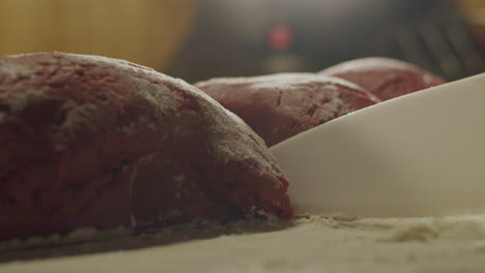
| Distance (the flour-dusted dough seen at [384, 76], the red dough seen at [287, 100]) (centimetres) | 14.1 |
